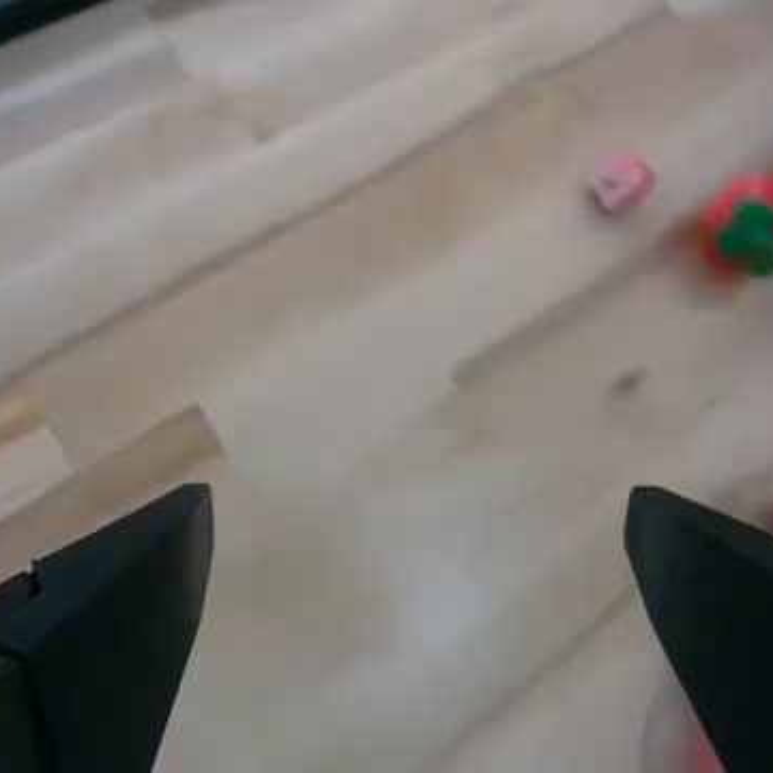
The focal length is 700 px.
the fingertips are the origin. camera axes are x right, y down, z forward. where is the tiny pink chunk, in inches?
Answer:
(4.3, -4.5, 8.0)
